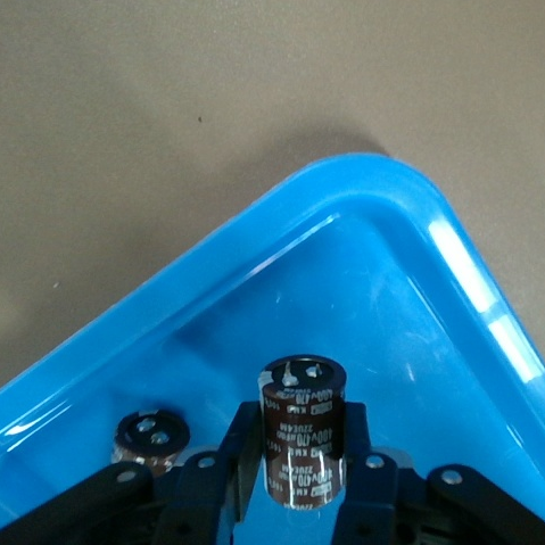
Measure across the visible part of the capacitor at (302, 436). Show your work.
True span ≈ 5.0 cm
Endpoints: (302, 355), (302, 509)
Span in pixels = 509 - 355 = 154 px
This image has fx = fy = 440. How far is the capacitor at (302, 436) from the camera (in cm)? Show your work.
Distance from the camera = focal length × true span / span in pixels = 440 × 5.0 / 154 = 14.3 cm
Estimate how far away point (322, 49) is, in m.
0.155
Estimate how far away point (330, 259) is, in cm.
17.6
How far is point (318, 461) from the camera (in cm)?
14.1
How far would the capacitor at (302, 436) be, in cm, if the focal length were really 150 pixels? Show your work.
Distance from the camera = focal length × true span / span in pixels = 150 × 5.0 / 154 = 4.9 cm
